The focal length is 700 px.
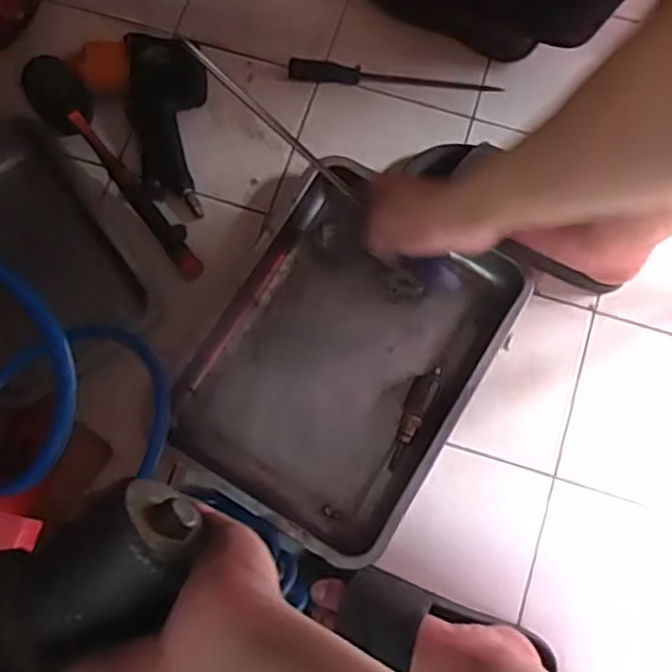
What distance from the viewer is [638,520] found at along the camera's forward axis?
765 millimetres

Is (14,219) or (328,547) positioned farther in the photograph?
(14,219)

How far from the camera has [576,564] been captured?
753 millimetres

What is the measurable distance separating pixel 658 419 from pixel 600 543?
0.159 meters

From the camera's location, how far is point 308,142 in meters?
0.864

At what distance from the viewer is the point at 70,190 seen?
832 millimetres

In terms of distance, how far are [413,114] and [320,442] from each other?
0.432 m

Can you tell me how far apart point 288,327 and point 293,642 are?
1.969 ft

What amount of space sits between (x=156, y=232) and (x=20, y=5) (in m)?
0.353

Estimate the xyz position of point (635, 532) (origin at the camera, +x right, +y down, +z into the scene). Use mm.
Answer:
(328, 215, 763)

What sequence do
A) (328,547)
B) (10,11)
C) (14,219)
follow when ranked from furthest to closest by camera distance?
(10,11) → (14,219) → (328,547)

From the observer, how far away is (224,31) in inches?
36.25

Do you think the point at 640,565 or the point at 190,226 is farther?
the point at 190,226

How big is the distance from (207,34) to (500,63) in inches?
15.11

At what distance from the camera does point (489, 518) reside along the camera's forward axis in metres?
0.756

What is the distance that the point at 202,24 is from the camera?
36.19 inches

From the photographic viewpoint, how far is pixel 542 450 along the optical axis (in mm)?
785

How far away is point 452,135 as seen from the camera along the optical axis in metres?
0.878

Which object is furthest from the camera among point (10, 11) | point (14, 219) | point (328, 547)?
point (10, 11)

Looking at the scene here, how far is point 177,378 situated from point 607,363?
50.0 centimetres

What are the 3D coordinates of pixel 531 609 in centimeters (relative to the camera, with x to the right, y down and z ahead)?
(20.6, 28.9, 73.4)

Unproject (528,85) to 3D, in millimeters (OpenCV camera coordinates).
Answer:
(244, -318, 882)
